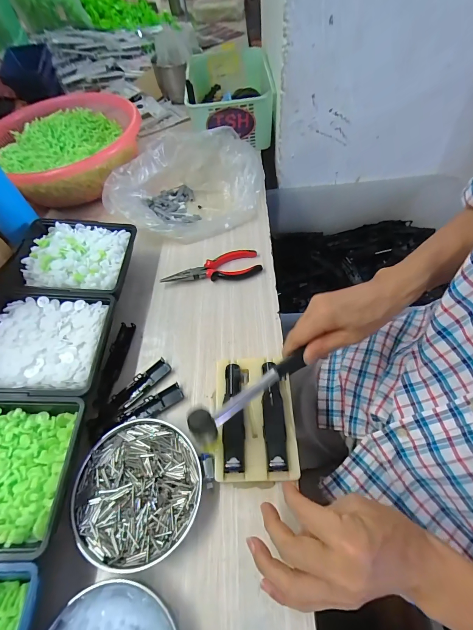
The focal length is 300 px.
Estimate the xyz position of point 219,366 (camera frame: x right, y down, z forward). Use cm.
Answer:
(-2.2, 6.6, 38.3)

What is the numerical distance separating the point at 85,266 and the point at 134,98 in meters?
0.709

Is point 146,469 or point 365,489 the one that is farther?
point 365,489

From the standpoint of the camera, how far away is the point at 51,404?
1.109 ft

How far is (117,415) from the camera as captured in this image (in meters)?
0.373

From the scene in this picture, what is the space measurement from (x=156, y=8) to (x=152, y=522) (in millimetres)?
2175

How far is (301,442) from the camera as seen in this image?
0.418m

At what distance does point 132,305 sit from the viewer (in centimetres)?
47.2

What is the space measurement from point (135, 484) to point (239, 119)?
678 millimetres

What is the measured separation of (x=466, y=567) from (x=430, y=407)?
140mm

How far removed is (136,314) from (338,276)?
1.750 ft

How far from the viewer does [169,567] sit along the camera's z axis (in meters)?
0.288

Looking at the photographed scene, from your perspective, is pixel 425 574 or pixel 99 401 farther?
pixel 99 401

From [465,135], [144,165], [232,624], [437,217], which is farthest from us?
[437,217]

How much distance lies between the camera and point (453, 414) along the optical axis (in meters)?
0.307

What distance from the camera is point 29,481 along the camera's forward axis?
0.300 meters

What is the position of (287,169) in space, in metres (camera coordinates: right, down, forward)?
(0.115, -0.326, 0.671)

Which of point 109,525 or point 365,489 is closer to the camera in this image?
point 109,525

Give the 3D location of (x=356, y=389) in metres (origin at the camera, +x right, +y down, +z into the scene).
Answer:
(0.170, 0.106, 0.424)

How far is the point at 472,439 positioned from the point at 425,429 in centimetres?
4.2

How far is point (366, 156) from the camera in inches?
25.46

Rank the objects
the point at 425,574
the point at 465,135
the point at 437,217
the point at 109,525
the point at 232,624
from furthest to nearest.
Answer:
the point at 437,217 → the point at 465,135 → the point at 109,525 → the point at 232,624 → the point at 425,574

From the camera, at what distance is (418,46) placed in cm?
49.7
